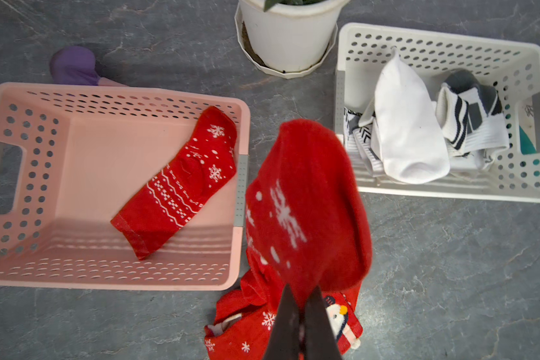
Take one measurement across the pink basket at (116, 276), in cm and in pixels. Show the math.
Real span ≈ 21.7 cm
Opposite edges: (109, 289), (118, 87)
Span in pixels = √((118 - 109)² + (289 - 87)²) = 202 px
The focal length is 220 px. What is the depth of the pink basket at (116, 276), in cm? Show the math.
Distance from the camera = focal length · real span / span in pixels = 220 · 21.7 / 202 = 23.6 cm
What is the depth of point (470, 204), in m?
0.360
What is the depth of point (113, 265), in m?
0.286
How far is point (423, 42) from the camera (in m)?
0.320
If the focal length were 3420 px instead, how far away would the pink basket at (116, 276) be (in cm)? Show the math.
Distance from the camera = focal length · real span / span in pixels = 3420 · 21.7 / 202 = 367.4 cm
